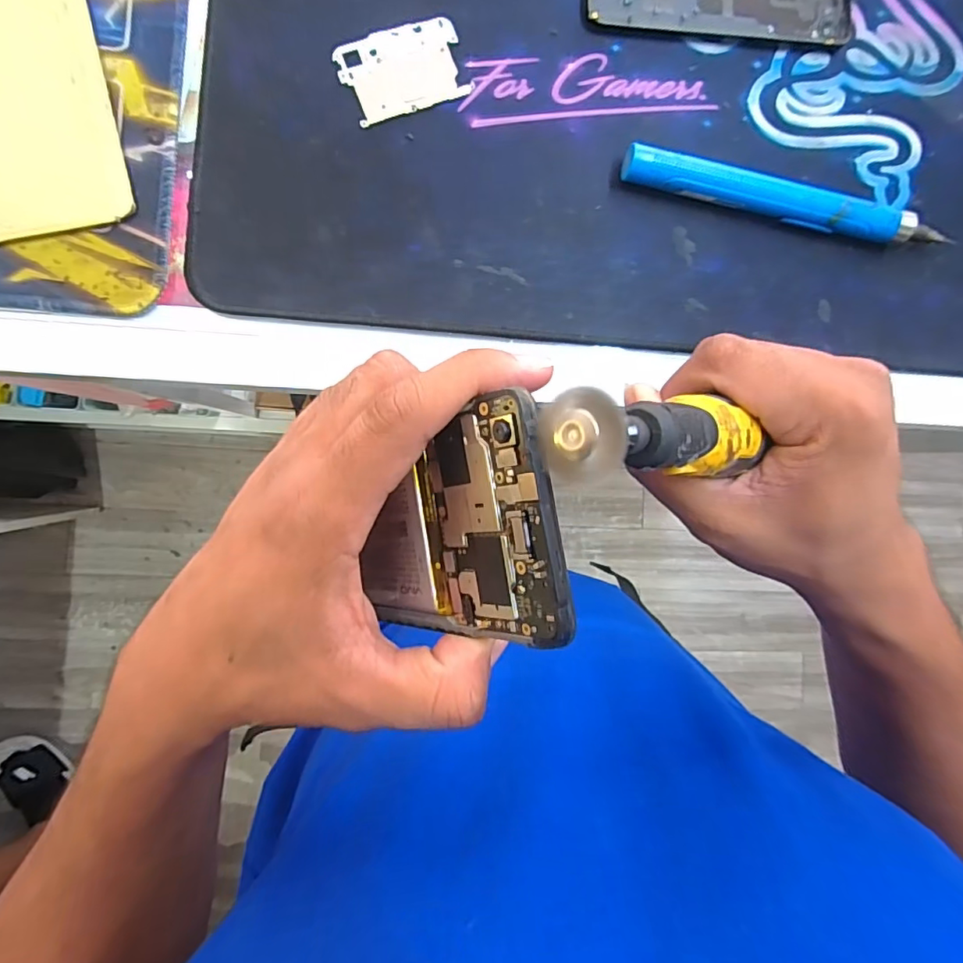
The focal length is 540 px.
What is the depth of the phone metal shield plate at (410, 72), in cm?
28.5
